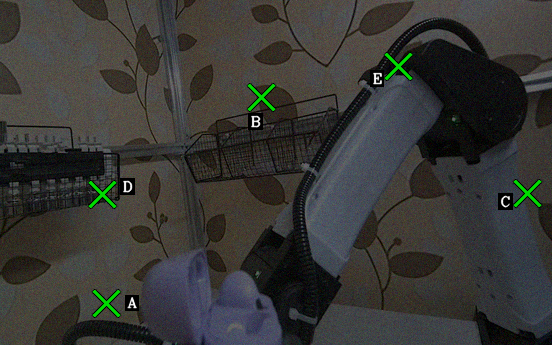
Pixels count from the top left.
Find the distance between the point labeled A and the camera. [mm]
719
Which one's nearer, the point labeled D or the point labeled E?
point labeled E
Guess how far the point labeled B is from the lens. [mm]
867
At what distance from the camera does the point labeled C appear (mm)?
650
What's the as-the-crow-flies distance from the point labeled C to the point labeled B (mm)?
599
